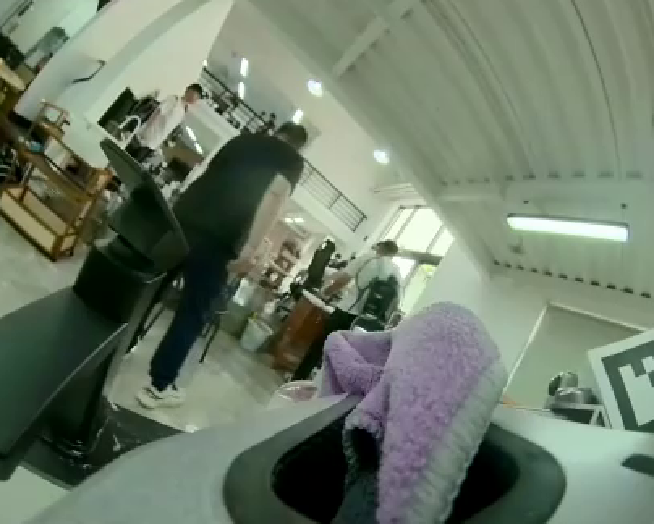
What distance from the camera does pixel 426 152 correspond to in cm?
274.2

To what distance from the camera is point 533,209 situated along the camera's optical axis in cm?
215.1

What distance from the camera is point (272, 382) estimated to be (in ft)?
6.487

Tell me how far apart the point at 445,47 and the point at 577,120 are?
1.183 m

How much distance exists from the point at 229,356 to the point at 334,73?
2893 mm

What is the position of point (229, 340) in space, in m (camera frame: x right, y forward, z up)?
(-0.928, 2.227, -0.716)

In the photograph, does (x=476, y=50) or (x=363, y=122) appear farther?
(x=363, y=122)

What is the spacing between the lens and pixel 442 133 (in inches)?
90.27

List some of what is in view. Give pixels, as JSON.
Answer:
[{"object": "purple cloth", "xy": [433, 371]}]

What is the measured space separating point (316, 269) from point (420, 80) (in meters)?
2.263

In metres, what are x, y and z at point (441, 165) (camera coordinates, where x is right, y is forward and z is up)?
(1.391, 2.749, 1.242)

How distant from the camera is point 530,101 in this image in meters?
1.292

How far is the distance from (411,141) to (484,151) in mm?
946

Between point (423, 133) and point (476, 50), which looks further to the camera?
point (423, 133)

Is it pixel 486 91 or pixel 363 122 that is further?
pixel 363 122

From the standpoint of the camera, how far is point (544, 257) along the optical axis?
263.3 cm

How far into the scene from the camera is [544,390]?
2241 mm

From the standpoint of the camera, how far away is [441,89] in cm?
183.6
